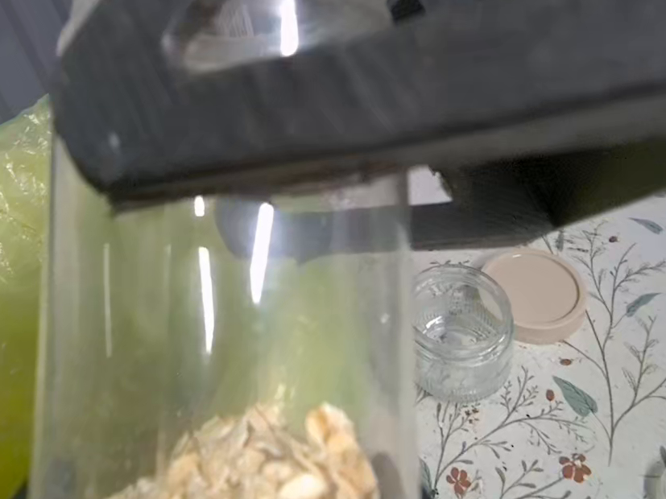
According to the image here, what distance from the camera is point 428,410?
470mm

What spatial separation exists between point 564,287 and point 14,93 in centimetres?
52.7

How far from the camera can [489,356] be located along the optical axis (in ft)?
1.514

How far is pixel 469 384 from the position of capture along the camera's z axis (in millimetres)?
464

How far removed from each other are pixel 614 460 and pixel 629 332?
0.337ft

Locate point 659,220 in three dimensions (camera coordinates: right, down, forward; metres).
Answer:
(0.282, -0.030, 0.561)

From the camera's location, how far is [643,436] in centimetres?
44.5

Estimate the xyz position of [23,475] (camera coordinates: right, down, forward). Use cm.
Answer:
(-18.3, 12.5, 30.5)

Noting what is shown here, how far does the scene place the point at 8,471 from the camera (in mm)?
296

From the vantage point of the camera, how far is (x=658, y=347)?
484 millimetres

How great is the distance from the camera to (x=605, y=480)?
0.428 m

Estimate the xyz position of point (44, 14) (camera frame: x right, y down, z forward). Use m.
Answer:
(-0.292, -0.223, 0.483)

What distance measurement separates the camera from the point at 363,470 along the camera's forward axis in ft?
0.234

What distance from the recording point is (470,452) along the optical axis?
1.465ft
